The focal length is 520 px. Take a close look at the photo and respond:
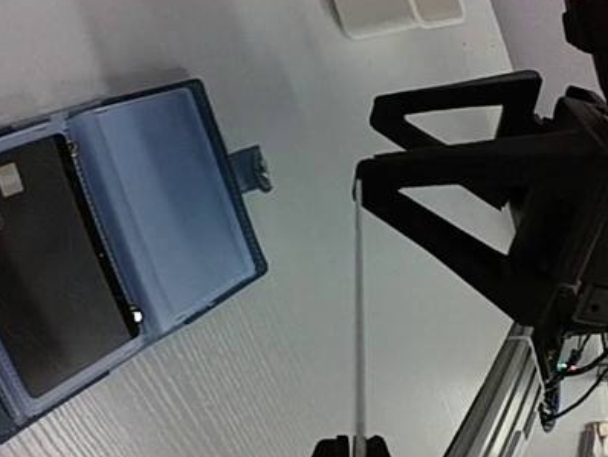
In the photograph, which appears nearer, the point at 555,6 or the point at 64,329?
the point at 64,329

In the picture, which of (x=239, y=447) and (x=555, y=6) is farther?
(x=555, y=6)

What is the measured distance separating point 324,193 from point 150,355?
15.1 centimetres

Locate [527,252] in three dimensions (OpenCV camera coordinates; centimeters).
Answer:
(7.4, 0.9, 16.3)

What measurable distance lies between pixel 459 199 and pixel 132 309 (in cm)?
33.5

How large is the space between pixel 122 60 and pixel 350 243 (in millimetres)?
182

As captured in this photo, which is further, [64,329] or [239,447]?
[239,447]

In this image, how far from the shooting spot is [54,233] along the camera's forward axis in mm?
182

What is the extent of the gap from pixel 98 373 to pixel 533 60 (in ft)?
2.25

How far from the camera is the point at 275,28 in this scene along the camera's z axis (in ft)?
1.00

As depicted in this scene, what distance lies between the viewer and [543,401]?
0.56 metres

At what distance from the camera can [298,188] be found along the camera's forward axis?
1.001ft

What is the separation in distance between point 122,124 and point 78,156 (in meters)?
0.03

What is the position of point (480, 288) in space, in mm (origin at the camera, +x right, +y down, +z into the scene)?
(60, 21, 170)

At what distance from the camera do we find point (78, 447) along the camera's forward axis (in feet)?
0.61

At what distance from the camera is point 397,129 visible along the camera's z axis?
236mm

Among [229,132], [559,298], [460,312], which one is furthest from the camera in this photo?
[460,312]

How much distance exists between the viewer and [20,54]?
18.6 cm

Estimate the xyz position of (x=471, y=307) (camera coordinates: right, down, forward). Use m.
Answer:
(0.152, 0.074, 0.459)

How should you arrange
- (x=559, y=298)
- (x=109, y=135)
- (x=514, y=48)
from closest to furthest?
(x=559, y=298)
(x=109, y=135)
(x=514, y=48)

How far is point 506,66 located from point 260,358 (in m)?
0.54

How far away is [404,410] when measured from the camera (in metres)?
0.36

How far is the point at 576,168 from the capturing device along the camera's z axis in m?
0.14
